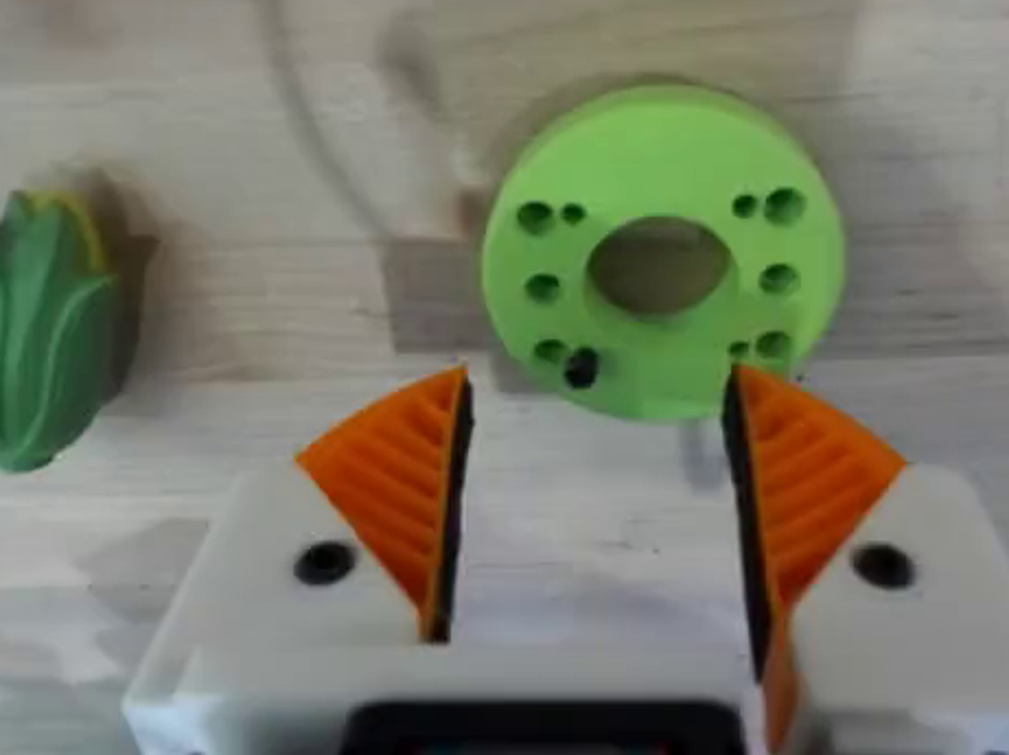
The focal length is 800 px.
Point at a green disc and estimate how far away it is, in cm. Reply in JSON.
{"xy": [668, 149], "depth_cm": 17.9}
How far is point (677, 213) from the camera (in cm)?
18.6
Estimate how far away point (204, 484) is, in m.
0.273
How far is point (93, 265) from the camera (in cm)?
20.7
